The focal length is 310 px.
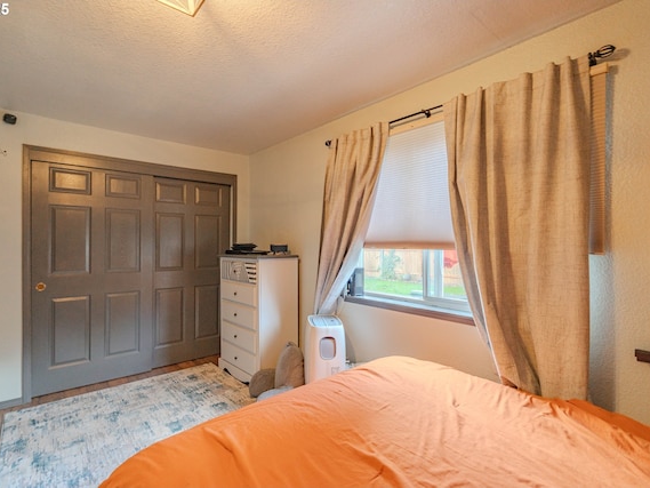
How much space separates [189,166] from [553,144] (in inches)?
132

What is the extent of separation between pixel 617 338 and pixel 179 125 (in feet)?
11.2

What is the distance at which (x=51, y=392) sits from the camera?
2767mm

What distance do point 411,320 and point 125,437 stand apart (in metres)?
2.12

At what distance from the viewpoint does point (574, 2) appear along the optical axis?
57.1 inches

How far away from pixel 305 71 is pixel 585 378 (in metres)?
2.22

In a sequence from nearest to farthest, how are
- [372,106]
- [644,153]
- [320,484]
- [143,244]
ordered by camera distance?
[320,484], [644,153], [372,106], [143,244]

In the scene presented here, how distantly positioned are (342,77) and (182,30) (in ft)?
3.19

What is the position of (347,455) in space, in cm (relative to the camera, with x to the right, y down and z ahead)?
(7, 66, 98)

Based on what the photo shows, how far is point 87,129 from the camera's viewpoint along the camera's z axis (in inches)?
115

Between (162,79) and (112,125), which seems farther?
(112,125)

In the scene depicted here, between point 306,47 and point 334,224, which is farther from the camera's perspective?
point 334,224

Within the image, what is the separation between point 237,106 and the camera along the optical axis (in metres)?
2.53

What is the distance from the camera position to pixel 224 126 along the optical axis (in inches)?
116

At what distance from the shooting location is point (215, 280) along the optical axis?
12.3 feet

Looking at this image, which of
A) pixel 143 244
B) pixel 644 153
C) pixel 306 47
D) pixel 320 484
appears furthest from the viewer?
pixel 143 244

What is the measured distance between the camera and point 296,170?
10.6ft

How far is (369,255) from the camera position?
272cm

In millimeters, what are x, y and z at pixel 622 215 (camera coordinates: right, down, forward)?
(1338, -129, 1423)

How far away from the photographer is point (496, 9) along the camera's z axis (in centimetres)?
150

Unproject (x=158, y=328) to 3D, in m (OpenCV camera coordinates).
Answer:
(-1.80, 0.91, 3.35)

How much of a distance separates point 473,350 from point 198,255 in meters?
2.99
